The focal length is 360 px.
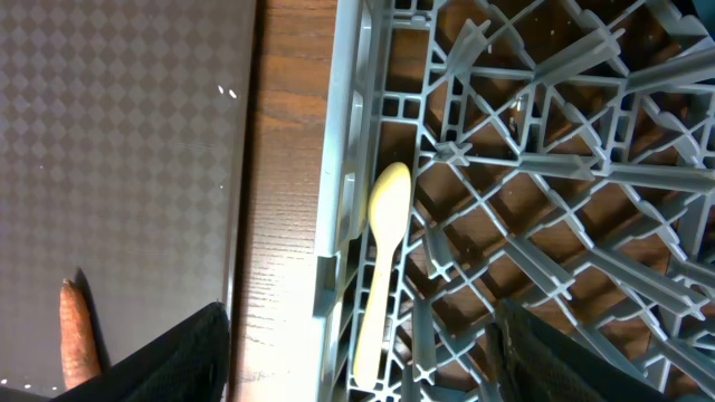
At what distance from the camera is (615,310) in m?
0.23

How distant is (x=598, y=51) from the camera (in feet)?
0.49

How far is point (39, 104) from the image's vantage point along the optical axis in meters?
0.29

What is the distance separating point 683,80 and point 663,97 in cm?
5.9

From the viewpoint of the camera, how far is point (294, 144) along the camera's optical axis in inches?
10.47

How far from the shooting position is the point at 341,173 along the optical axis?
16.4cm

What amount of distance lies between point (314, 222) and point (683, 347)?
247 millimetres

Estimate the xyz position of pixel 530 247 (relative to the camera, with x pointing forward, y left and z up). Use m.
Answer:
(0.210, -0.102, -0.028)

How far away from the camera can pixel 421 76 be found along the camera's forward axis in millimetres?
242

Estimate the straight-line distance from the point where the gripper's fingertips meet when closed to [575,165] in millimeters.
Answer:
122

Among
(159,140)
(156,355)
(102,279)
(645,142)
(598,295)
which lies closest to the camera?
(156,355)

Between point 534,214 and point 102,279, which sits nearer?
point 534,214

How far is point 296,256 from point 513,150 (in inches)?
6.66

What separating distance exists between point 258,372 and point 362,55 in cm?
25.5

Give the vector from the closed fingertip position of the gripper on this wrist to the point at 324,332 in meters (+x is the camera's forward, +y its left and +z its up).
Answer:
(0.081, 0.014, -0.030)

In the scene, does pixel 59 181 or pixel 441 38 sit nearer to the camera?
pixel 441 38

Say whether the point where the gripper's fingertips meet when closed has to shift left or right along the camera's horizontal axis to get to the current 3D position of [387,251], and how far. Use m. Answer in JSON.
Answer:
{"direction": "right", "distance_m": 0.021}

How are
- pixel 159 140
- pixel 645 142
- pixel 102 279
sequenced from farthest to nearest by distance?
pixel 102 279, pixel 159 140, pixel 645 142

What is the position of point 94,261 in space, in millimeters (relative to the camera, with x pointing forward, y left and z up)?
(303, 219, -53)

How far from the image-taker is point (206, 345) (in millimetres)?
80

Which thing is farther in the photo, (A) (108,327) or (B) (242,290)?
(A) (108,327)

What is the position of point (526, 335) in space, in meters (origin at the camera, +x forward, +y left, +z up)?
(0.076, -0.037, -0.029)

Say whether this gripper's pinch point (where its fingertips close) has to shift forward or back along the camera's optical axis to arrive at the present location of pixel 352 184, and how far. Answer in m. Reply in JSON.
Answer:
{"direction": "forward", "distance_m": 0.094}

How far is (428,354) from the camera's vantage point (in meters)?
0.18

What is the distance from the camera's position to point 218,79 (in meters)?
0.27

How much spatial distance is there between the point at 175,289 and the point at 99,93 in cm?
16.7

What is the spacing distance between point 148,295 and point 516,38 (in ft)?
1.08
